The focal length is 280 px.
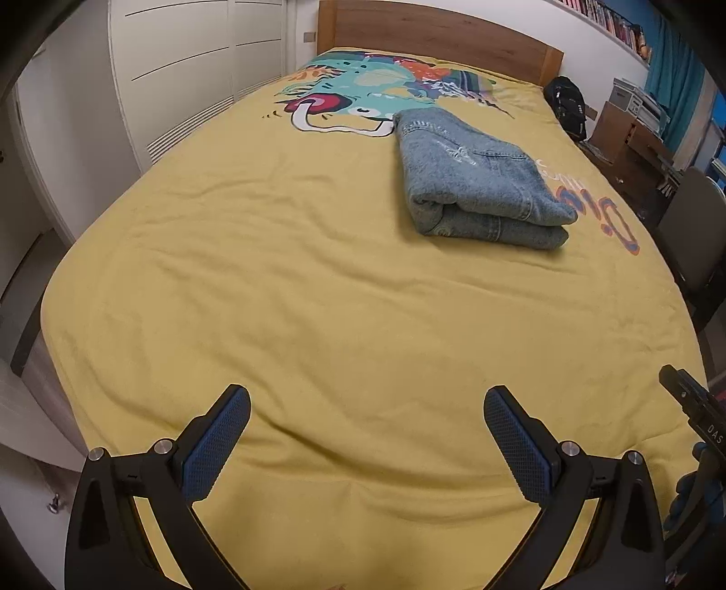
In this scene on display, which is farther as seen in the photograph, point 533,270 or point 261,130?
point 261,130

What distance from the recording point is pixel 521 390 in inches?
9.28

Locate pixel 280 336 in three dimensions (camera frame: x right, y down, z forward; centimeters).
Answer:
(-8.2, 2.9, 26.5)

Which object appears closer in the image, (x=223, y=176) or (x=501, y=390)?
(x=501, y=390)

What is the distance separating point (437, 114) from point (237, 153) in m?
0.400

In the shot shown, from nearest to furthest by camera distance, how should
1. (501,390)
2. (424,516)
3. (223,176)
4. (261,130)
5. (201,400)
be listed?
(501,390) → (424,516) → (201,400) → (223,176) → (261,130)

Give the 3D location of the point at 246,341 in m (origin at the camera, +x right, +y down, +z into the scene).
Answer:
(-0.117, 0.035, 0.261)

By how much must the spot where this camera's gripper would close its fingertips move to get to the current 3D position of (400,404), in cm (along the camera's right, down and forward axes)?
(3.3, 5.1, 10.3)

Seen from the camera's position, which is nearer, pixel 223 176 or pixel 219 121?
pixel 223 176

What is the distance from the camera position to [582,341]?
0.261m

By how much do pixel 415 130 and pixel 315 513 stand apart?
505 mm

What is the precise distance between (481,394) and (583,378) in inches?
5.44

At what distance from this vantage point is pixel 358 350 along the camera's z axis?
0.259 meters

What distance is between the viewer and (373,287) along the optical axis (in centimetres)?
29.9

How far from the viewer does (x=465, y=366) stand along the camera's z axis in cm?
25.3

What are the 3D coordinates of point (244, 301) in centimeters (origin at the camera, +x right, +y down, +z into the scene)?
(-12.9, -0.5, 28.5)

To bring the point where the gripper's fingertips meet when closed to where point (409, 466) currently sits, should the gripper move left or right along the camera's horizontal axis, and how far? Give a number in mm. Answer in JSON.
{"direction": "right", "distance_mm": 38}

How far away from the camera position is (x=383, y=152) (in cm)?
46.1

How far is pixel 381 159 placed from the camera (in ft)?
1.466

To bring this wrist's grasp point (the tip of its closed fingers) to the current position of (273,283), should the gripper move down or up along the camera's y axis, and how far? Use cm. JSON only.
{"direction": "up", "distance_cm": 6.0}

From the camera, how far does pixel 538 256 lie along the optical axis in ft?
1.085

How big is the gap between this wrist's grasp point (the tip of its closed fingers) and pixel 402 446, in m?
0.123

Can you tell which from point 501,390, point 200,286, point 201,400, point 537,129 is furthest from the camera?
point 537,129

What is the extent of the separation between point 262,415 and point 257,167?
40.0 cm

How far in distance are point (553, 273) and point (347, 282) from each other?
0.899ft

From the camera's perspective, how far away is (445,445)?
0.711 feet

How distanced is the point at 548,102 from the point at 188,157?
1.896 m
